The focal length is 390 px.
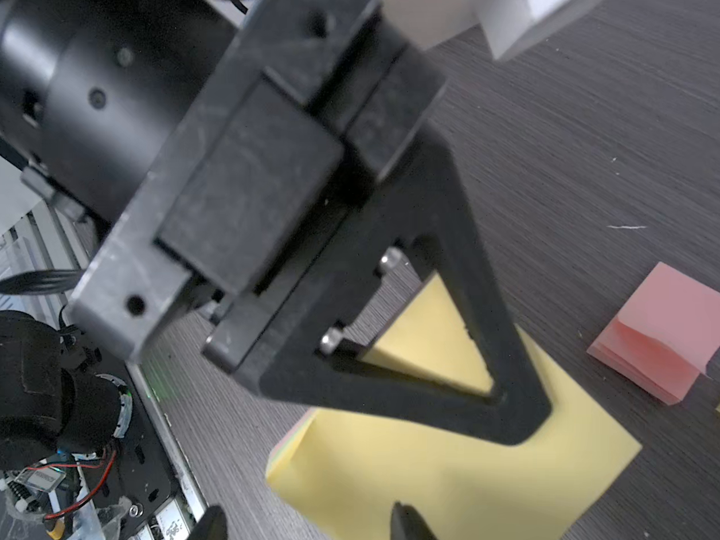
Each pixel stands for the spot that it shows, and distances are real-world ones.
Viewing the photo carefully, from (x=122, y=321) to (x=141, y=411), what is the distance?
330 millimetres

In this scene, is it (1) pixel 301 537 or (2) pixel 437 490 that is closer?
(2) pixel 437 490

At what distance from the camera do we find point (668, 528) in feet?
0.767

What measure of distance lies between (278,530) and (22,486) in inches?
9.93

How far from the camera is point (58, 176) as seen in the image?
0.083 meters

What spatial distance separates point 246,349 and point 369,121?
49mm

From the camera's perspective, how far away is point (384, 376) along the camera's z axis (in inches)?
3.76

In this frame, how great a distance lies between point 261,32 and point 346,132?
0.69 inches

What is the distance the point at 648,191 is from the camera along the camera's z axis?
31.9cm

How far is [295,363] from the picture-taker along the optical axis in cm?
8.3

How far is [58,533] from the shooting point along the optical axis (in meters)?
0.258

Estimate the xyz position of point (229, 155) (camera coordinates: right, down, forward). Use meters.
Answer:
(-0.019, -0.015, 0.056)

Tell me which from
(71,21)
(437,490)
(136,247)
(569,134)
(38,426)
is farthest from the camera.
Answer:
(569,134)

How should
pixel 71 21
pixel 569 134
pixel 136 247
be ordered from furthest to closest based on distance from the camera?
pixel 569 134 > pixel 71 21 > pixel 136 247

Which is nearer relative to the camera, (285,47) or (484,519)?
(285,47)

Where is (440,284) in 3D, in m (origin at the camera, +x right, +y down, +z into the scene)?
(0.020, 0.004, 0.104)

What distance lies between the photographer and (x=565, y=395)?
11.1cm

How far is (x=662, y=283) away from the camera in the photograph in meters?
0.284

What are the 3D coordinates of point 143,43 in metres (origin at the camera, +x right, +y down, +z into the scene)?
(-0.045, -0.043, 0.078)

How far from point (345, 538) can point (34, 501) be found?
14.38 inches

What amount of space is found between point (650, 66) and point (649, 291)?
0.191 meters

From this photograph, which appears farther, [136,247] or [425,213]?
[425,213]

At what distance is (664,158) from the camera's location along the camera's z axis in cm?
32.7
